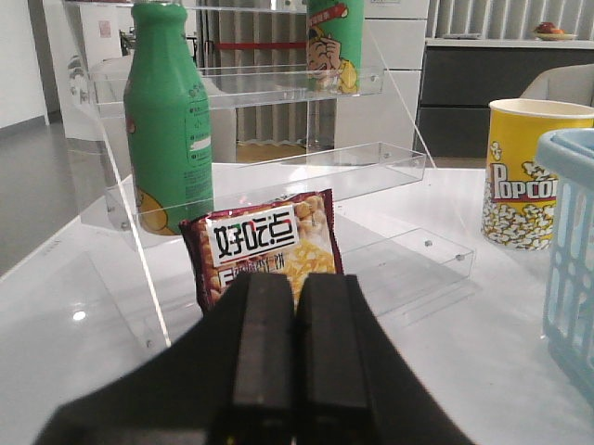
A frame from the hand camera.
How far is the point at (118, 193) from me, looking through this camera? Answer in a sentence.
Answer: That's 36.5cm.
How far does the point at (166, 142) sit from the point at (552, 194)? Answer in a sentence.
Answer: The distance is about 45.7cm.
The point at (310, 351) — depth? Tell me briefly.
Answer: Somewhere near 8.1cm.
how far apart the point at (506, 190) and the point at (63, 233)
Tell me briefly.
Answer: About 58.3cm apart.
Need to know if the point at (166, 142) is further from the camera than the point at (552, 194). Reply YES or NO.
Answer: NO
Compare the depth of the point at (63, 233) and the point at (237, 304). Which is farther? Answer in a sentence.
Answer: The point at (63, 233) sits farther back.
